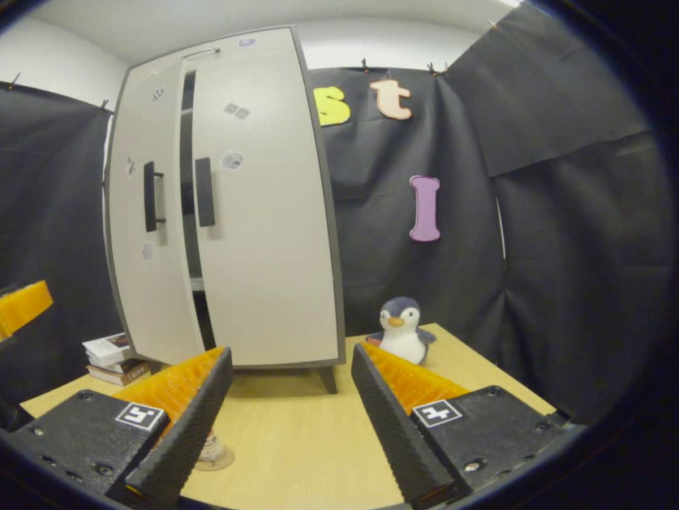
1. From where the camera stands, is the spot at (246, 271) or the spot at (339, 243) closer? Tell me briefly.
Should be the spot at (246, 271).
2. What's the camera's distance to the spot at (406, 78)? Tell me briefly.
About 95.6 centimetres from the camera.
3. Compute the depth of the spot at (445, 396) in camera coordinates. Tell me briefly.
9.0 centimetres from the camera.
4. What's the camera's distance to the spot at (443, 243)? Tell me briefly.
Roughly 102.6 centimetres.
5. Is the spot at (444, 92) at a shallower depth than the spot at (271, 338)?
no
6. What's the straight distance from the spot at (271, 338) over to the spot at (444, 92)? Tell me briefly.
About 135.0 centimetres, straight-line.
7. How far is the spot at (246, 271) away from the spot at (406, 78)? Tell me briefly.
Approximately 123.1 centimetres.
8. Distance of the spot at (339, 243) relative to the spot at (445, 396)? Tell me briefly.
It comes to 91.8 centimetres.
